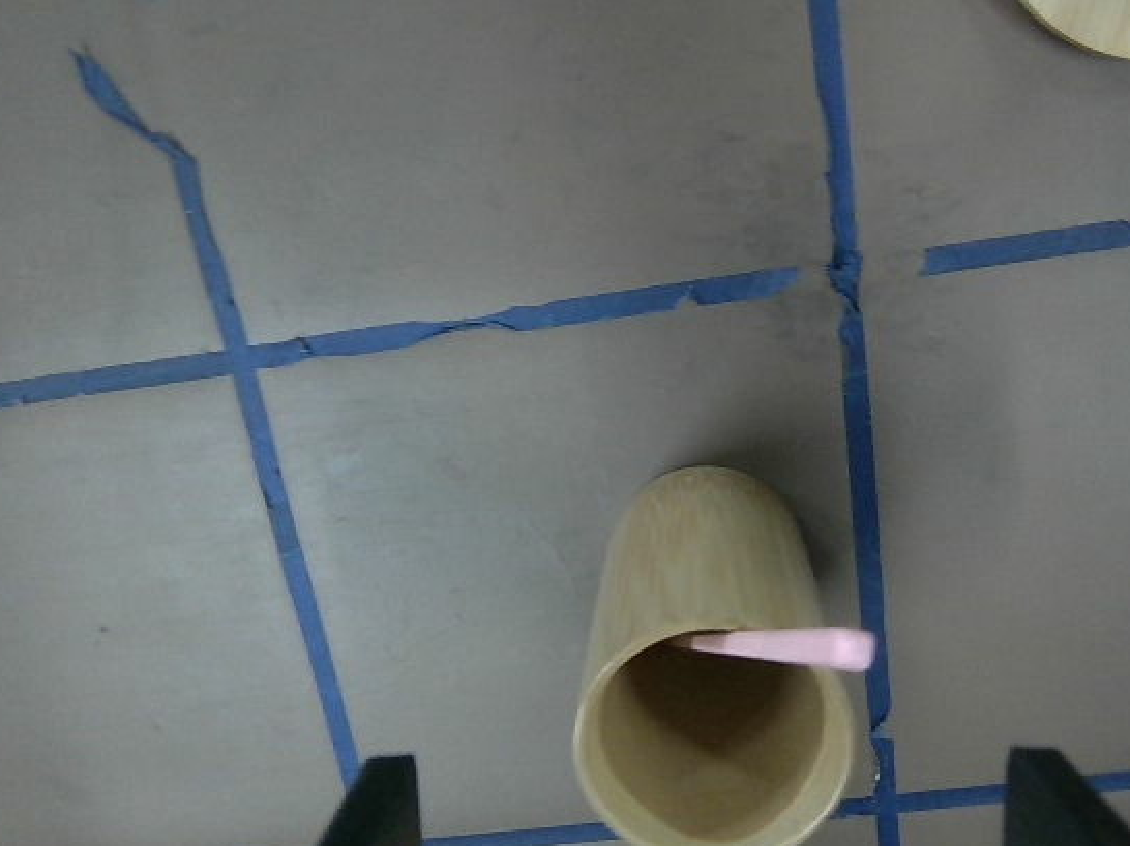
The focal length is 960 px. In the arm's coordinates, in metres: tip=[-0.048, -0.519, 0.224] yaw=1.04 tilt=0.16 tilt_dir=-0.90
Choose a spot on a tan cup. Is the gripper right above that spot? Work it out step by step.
Tan cup: at (710, 758)
Going straight down, the gripper lands at: (700, 436)
Gap right in the image ≈ 0.003 m
Gap up in the image ≈ -0.094 m
Image right, in the arm's axes = (cos(yaw), sin(yaw)) = (cos(1.04), sin(1.04)) = (0.506, 0.862)
Image up, in the arm's axes = (-sin(yaw), cos(yaw)) = (-0.862, 0.506)
Move = gap right × image right + gap up × image up = 0.003 × (0.506, 0.862) + (-0.094) × (-0.862, 0.506) = (0.083, -0.045) m
Target = tip + move = (-0.048, -0.519) + (0.083, -0.045) = (0.035, -0.564) m
Length of the move = √(0.083² + (-0.045)²) = 0.094 m
Lined up (within 0.02 m)? 0.094 ≥ 0.02, so no
